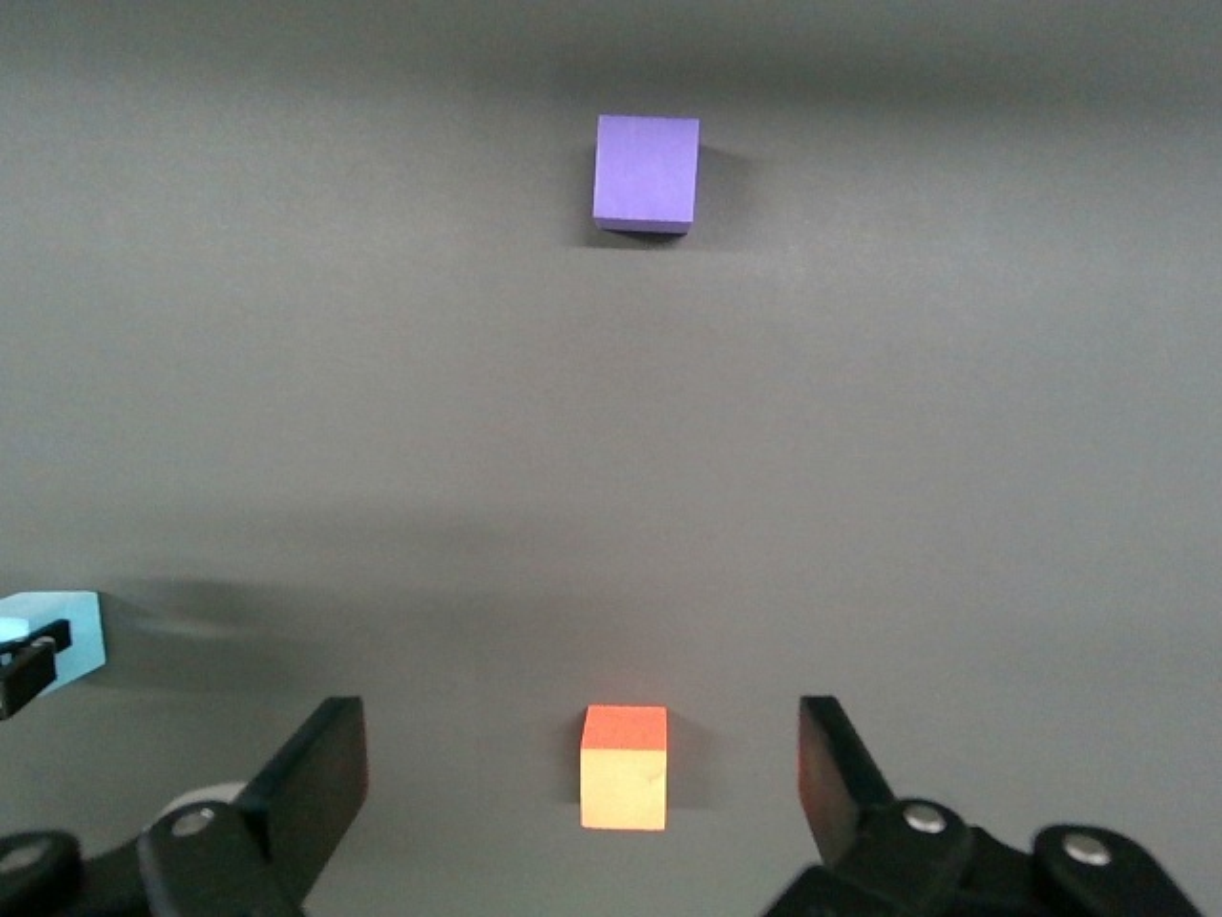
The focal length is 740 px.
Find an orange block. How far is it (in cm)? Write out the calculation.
Location: (625, 736)
Edge pixels: (581, 767), (665, 767)
Apparent size = 665 − 581 = 84 px
True size ≈ 5.9 cm
Depth = focal length × true size / apparent size = 740 × 5.9 / 84 = 52.0 cm
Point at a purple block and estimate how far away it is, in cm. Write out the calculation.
Location: (646, 153)
Edge pixels: (597, 171), (696, 177)
Apparent size = √((696 − 597)² + (177 − 171)²) = 99 px
True size ≈ 6.0 cm
Depth = focal length × true size / apparent size = 740 × 6.0 / 99 = 44.8 cm
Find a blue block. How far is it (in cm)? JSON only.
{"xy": [27, 612], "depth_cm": 52.9}
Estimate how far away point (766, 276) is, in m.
0.508
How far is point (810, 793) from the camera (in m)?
0.139
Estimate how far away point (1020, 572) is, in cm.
53.5
